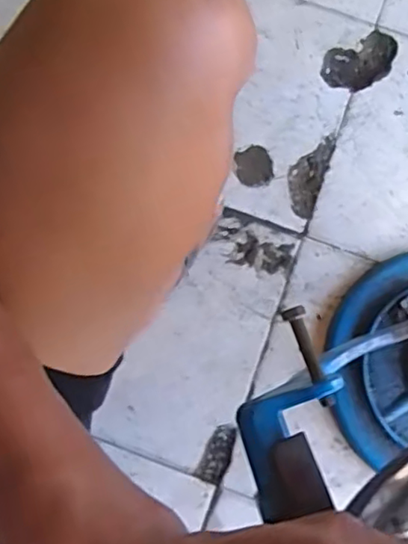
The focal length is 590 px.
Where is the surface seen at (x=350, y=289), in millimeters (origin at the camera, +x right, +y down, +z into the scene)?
(178, 17, 704)

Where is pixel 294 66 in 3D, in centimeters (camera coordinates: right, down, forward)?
(11.8, -26.9, 73.2)

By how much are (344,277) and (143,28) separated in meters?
0.51

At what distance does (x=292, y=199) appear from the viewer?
0.72m

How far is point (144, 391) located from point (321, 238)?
0.28m

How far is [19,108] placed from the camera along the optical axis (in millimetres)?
286

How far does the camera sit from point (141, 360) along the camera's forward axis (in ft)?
2.31

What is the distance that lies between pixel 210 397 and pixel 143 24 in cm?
50.6

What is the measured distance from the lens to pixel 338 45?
737 mm

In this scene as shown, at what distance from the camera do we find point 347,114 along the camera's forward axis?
726mm

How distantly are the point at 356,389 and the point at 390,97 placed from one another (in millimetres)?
365

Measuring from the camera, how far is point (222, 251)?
0.72 metres

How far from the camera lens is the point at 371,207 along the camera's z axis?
0.71 metres

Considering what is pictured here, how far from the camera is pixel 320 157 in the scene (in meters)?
0.72

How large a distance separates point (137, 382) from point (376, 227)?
13.35 inches

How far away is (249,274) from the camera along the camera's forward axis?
712mm

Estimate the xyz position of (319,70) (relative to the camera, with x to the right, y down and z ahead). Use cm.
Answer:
(15.3, -26.6, 73.6)

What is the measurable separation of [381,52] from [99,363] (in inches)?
22.47
